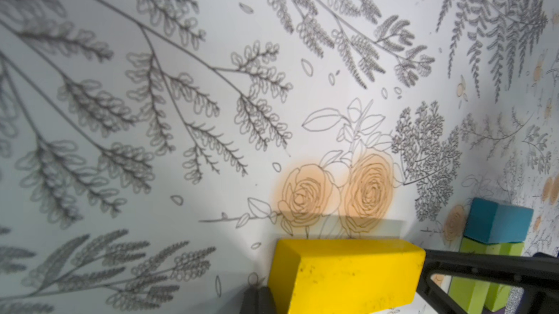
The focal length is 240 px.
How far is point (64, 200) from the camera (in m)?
0.062
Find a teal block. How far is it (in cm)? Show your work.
Position in the image: (497, 224)
Endpoints: (494, 244), (502, 203)
Apparent span = sqrt((502 - 494)^2 + (244 - 203)^2) = 42 px
Actual span: about 3.0 cm
Depth = focal length * actual span / apparent span = 240 * 3.0 / 42 = 17.1 cm
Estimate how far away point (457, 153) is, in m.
0.158
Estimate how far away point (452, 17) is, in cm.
12.8
